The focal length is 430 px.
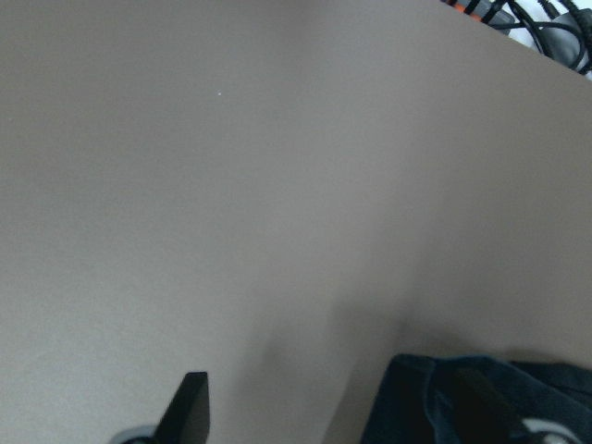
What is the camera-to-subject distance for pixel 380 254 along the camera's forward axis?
245 millimetres

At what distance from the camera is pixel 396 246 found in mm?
248

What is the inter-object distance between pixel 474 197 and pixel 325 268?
4.21 inches

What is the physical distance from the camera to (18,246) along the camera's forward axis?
21.3 cm

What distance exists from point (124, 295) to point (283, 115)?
0.449 ft

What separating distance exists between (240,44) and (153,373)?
0.648 ft

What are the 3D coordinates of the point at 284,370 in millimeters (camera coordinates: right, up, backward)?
(-6, -73, -216)

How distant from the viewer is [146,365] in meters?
0.21

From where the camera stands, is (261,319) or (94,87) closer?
(261,319)

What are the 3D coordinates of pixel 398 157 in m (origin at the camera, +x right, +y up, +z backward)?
(0.063, 0.041, -0.266)

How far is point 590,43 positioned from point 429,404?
0.29 metres

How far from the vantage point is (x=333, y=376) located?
0.720 ft

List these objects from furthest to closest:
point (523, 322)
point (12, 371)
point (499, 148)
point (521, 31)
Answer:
point (521, 31), point (499, 148), point (523, 322), point (12, 371)

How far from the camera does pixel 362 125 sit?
26.9cm

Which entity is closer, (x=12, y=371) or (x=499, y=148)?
(x=12, y=371)

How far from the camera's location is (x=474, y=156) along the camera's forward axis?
275 millimetres

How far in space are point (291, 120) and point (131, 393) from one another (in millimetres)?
172

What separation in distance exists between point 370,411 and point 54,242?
0.18m

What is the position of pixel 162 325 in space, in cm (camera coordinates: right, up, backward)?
(-6.6, -5.0, -21.3)

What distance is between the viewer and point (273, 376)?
21.4cm

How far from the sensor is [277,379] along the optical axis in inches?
8.44

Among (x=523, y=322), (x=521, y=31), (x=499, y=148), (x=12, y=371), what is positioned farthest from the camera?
(x=521, y=31)

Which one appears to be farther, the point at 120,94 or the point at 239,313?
the point at 120,94
